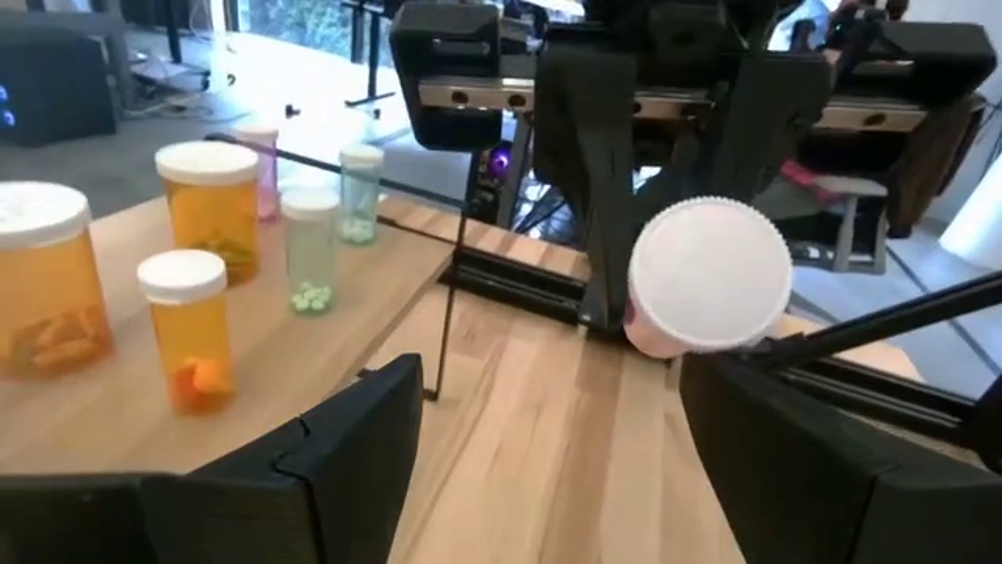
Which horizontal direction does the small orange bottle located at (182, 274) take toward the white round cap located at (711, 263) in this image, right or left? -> right
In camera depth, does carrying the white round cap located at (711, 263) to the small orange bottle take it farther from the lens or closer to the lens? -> farther
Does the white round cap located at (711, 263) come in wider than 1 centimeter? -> Yep
